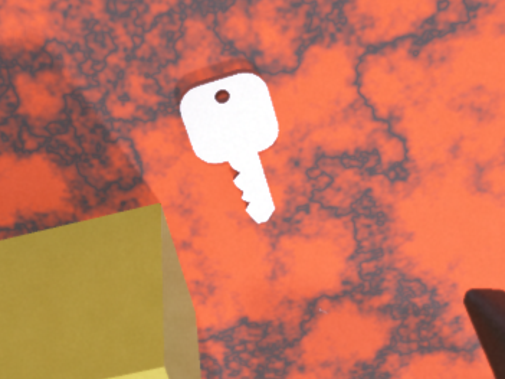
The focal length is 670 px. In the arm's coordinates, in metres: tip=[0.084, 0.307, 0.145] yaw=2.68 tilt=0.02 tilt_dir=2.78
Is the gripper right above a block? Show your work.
Block: at (22, 355)
Spot straight below the gripper: (159, 116)
Offset right in the picture: about -0.030 m
Offset up in the picture: about -0.035 m
Picture right, in the arm's axes = (cos(yaw), sin(yaw)) = (cos(2.68), sin(2.68)) = (-0.895, 0.445)
Picture up, in the arm's axes = (-sin(yaw), cos(yaw)) = (-0.445, -0.895)
Move = offset right * picture right + offset up * picture up = -0.030 * (-0.895, 0.445) + (-0.035) * (-0.445, -0.895) = (0.042, 0.018) m
New position = tip + move = (0.084, 0.307) + (0.042, 0.018) = (0.126, 0.325) m
Length of the move = sqrt(0.042^2 + 0.018^2) = 0.046 m
Lined up (within 0.02 m)? 0.046 >= 0.02, so no
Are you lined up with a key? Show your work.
Key: at (233, 130)
Spot straight below the gripper: (159, 116)
Offset right in the picture: about 0.019 m
Offset up in the picture: about -0.003 m
Picture right, in the arm's axes = (cos(yaw), sin(yaw)) = (cos(2.68), sin(2.68)) = (-0.895, 0.445)
Picture up, in the arm's axes = (-sin(yaw), cos(yaw)) = (-0.445, -0.895)
Move = offset right * picture right + offset up * picture up = 0.019 * (-0.895, 0.445) + (-0.003) * (-0.445, -0.895) = (-0.016, 0.011) m
New position = tip + move = (0.084, 0.307) + (-0.016, 0.011) = (0.068, 0.318) m
Length of the move = sqrt((-0.016)^2 + 0.011^2) = 0.019 m
Lined up (within 0.02 m)? 0.019 < 0.02, so yes
